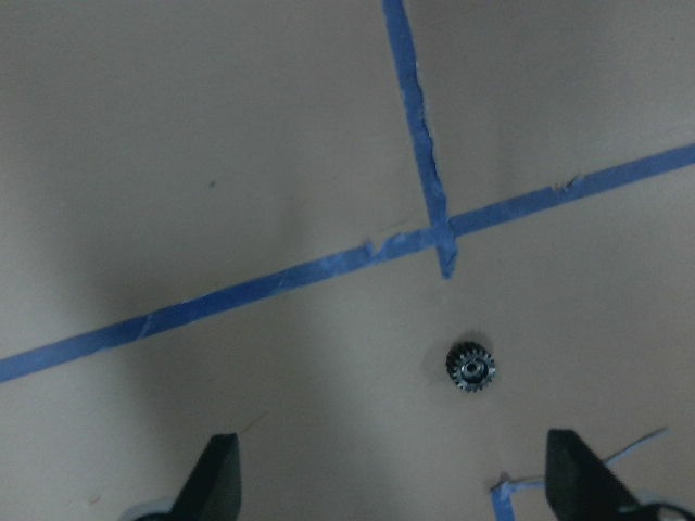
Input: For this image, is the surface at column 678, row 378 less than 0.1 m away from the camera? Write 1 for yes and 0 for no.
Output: 0
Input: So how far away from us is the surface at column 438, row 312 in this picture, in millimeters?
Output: ~241 mm
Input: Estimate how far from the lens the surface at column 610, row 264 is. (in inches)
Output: ~9.7 in
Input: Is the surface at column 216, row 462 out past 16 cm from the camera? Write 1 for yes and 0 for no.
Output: 0
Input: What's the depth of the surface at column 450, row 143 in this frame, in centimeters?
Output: ~22.4 cm
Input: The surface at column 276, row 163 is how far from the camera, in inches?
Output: ~8.5 in
